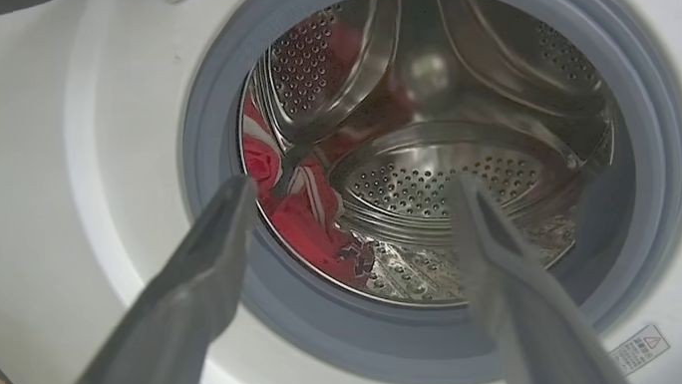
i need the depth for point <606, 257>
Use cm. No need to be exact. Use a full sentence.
Measured from the camera, point <606, 257> is 34 cm away.

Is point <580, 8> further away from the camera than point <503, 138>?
No.

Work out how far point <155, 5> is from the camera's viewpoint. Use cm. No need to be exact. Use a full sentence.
The depth at point <155, 5> is 33 cm.

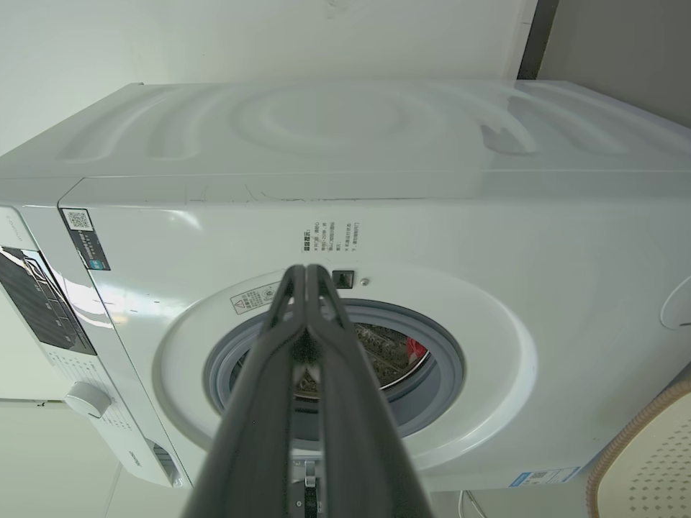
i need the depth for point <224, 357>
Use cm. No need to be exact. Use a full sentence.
Measured from the camera, point <224, 357> is 42 cm away.

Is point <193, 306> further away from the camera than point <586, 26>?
No.

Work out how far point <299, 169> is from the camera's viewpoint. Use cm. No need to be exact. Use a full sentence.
The depth at point <299, 169> is 33 cm.

